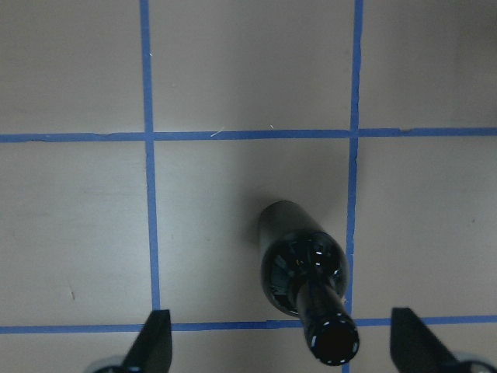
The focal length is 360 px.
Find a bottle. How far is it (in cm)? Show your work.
Position in the image: (304, 268)
Edges: (264, 290), (347, 277)
Size in the image = sqrt((347 - 264)^2 + (290 - 277)^2) = 84 px
Actual size: about 6.6 cm
Distance = focal length * actual size / size in the image = 360 * 6.6 / 84 = 28.3 cm
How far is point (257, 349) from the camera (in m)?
0.46
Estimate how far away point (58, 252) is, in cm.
43.9
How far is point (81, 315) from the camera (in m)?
0.45
